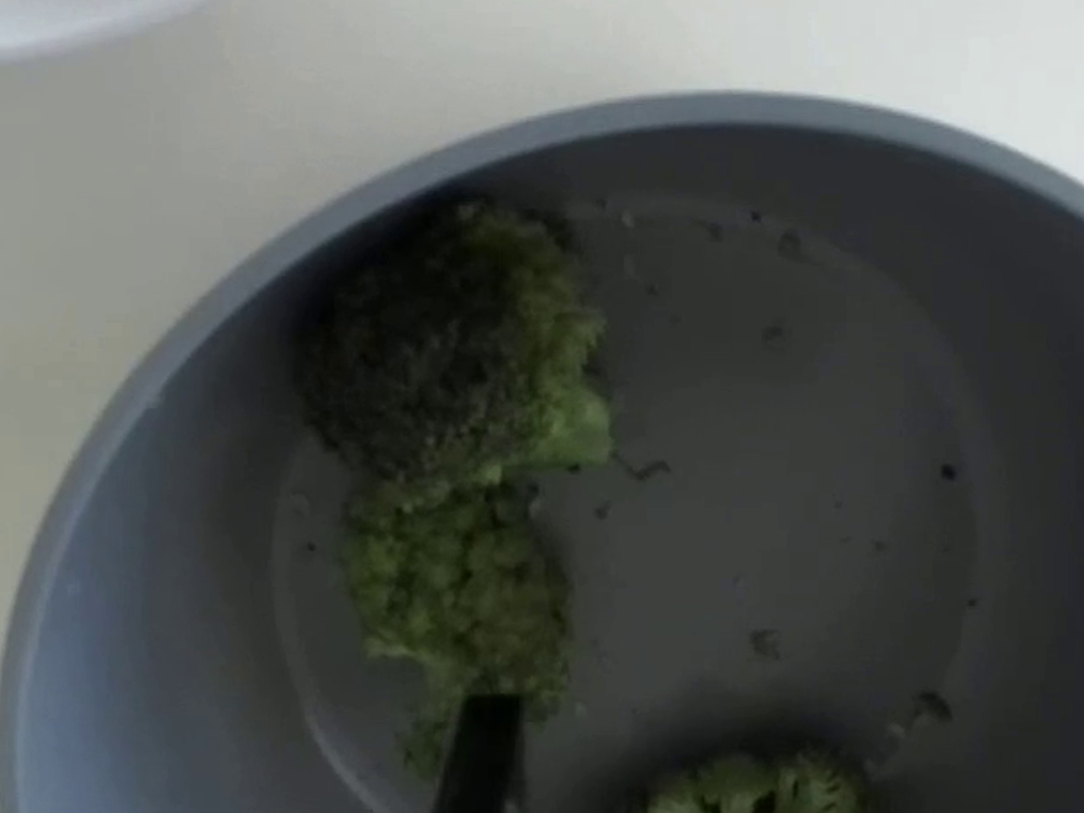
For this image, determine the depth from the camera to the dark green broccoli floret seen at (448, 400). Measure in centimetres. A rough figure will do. It's about 22 centimetres away.
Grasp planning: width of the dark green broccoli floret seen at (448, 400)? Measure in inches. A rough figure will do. About 2 inches.
